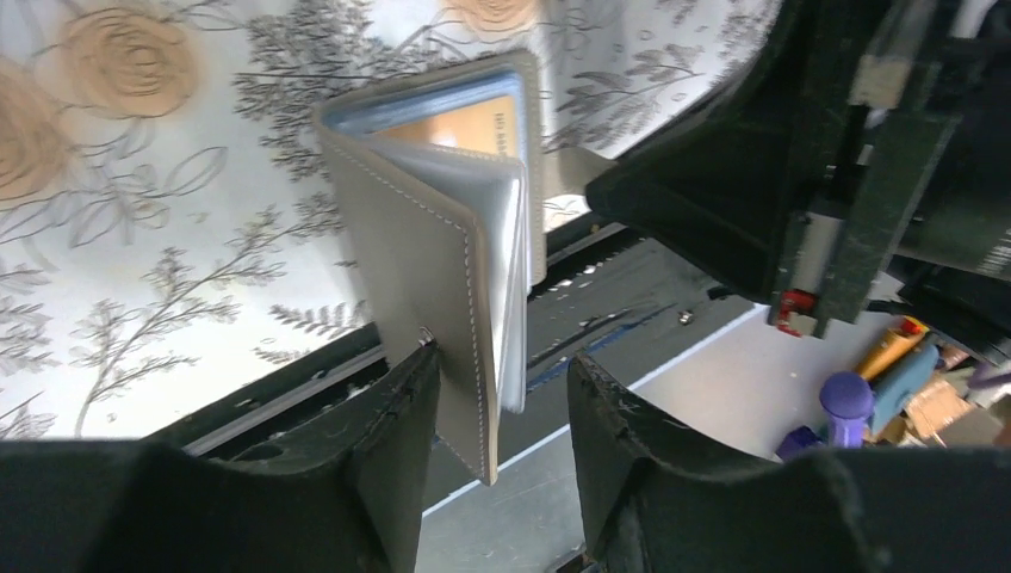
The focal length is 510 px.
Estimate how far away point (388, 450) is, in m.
0.081
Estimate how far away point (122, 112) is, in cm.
13.4
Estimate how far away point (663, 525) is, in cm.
5.4
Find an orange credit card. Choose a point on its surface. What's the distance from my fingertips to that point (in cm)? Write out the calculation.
Where the fingertips would meet: at (500, 356), depth ≈ 14.9 cm
Orange credit card: at (475, 128), depth ≈ 17.6 cm
Forward = object depth - fingertip depth = 17.6 - 14.9 = 2.7 cm
Right of the fingertips ≈ -0.9 cm
Down from the fingertips ≈ -7.5 cm
Distance = √(forward² + right² + down²) = √(2.7² + (-0.9)² + (-7.5)²) = 8.0 cm
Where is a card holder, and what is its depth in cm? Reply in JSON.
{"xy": [447, 239], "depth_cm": 11.9}
